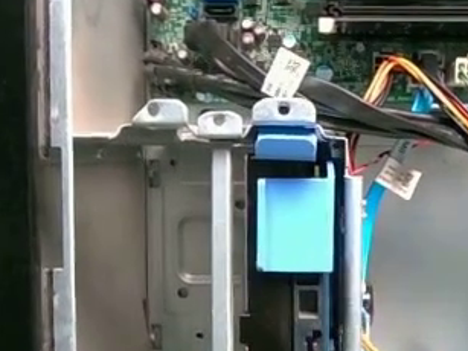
[request] Quick one: depth of the blue block located at (296, 206)?
[reply] 6.6 inches.
[request] Grasp planning: width of the blue block located at (296, 206)?
[reply] 0.8 inches.
